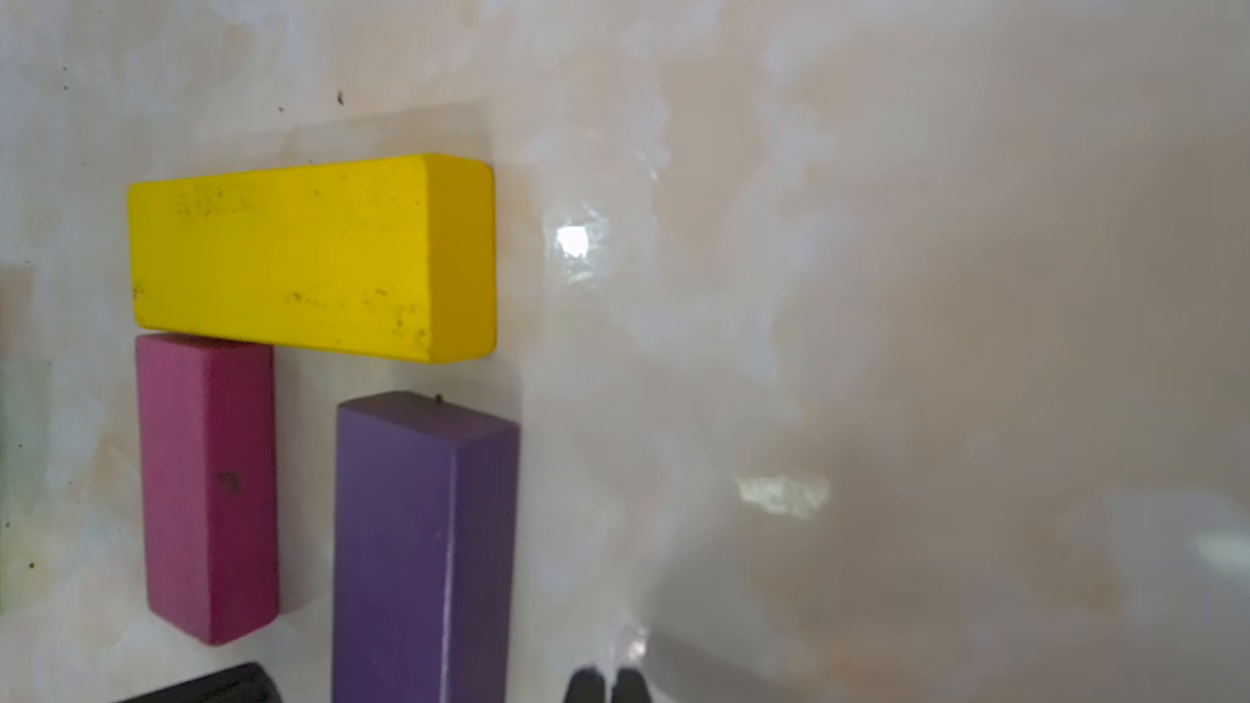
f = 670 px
Does the pink block at (205,383) stretch wider than 50mm? Return JSON.
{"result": false}

How long does the pink block at (205,383) measure from end to end? [mm] Return JSON.
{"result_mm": 60}

Which sits further from the lens, the yellow block at (345,255) or the pink block at (205,383)? Return JSON.
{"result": "pink block"}

